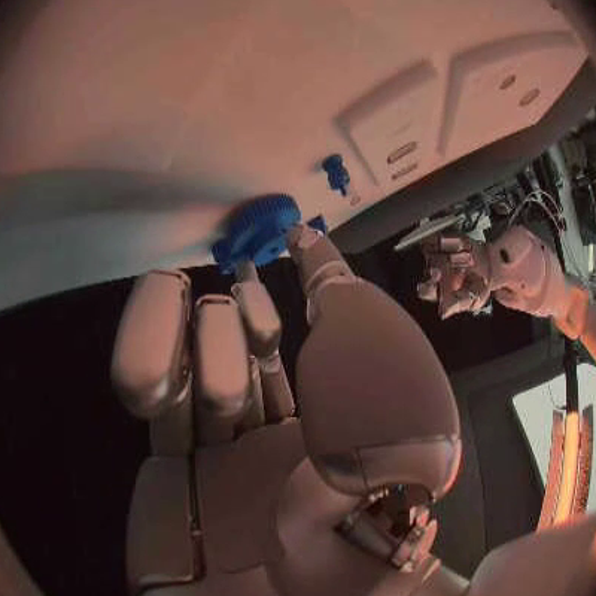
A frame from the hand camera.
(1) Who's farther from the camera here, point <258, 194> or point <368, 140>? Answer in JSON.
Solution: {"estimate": "point <258, 194>"}
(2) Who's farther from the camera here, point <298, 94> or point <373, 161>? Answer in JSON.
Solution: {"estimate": "point <373, 161>"}
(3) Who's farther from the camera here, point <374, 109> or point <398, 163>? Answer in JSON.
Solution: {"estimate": "point <398, 163>"}
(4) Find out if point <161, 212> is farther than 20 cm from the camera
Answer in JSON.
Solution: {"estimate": false}
